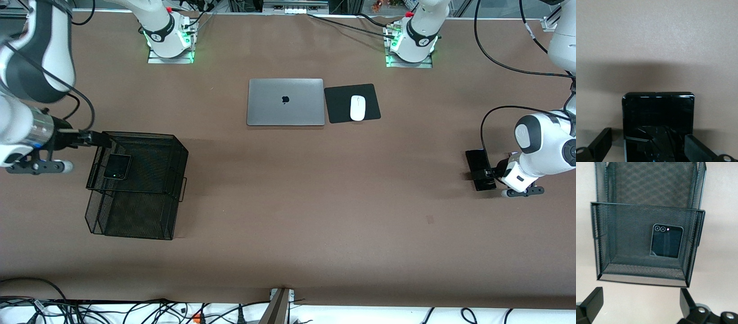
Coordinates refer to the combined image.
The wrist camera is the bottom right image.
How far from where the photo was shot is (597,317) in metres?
0.577

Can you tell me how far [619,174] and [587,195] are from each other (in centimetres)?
12.8

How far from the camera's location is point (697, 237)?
1.019ft

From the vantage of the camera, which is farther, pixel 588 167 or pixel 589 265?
pixel 589 265

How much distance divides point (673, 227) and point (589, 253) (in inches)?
13.59

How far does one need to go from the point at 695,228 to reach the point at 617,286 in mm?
389

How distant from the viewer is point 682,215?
30.8cm

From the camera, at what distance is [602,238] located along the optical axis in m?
0.339

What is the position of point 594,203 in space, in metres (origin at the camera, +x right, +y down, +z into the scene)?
(-0.136, -0.086, 0.276)

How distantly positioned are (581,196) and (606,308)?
46.4 centimetres

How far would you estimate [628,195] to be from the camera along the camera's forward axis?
1.361ft

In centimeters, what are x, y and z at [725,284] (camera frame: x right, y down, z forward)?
(26.9, 16.4, 52.2)

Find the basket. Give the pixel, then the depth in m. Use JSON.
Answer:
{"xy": [644, 278], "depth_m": 0.360}

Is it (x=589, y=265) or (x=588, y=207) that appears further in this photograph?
(x=589, y=265)

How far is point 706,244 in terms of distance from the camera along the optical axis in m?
0.471

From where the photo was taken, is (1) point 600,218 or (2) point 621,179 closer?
(1) point 600,218

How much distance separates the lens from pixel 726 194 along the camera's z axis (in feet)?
1.375

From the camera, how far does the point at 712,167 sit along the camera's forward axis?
39.5 cm
